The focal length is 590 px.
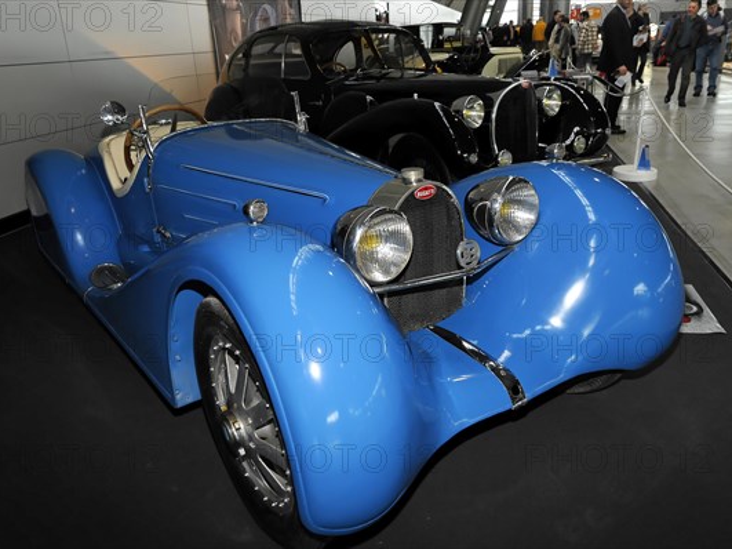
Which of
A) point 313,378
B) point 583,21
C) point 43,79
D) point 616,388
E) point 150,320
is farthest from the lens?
point 583,21

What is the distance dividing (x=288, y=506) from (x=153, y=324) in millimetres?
812

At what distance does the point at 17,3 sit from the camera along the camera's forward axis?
505 cm

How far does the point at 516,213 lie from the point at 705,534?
1.18 m

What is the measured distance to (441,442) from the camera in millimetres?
1640

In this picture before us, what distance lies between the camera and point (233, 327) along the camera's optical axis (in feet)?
5.40

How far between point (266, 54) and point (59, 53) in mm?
1899

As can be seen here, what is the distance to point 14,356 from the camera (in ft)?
9.96

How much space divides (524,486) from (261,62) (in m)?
5.07

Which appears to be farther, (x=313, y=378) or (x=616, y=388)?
(x=616, y=388)

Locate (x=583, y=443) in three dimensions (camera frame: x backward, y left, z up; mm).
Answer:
(-2211, -832, -645)

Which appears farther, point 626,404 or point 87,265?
point 87,265

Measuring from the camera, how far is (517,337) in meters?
1.97

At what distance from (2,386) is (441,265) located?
2.13 meters

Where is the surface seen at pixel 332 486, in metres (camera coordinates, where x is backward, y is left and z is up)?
(-1.41, 0.08, -0.51)

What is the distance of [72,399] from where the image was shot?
8.74 feet

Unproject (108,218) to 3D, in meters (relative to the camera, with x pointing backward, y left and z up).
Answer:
(-3.34, 1.45, 0.31)

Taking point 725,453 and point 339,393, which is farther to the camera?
point 725,453

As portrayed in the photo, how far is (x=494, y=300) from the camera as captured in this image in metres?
2.11

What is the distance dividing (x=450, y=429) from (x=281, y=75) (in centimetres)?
476

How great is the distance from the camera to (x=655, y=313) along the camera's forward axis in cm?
197

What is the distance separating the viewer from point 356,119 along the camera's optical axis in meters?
4.37

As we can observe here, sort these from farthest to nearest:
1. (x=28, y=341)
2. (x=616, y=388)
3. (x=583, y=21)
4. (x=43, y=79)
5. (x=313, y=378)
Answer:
(x=583, y=21) > (x=43, y=79) > (x=28, y=341) > (x=616, y=388) > (x=313, y=378)
